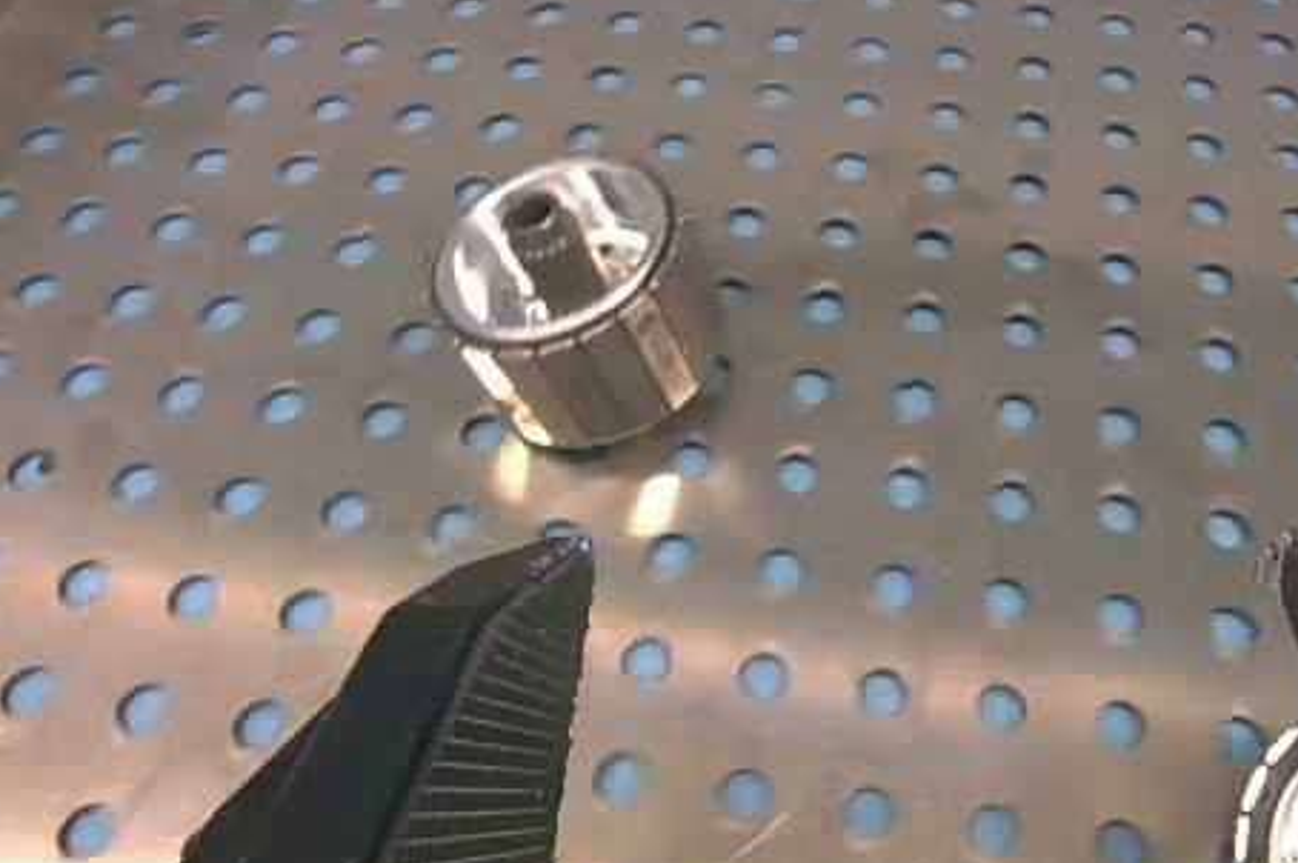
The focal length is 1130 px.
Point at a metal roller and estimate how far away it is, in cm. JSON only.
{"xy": [576, 301], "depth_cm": 15.0}
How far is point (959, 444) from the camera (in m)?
0.17
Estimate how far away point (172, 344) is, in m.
0.18
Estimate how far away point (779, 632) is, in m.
0.16
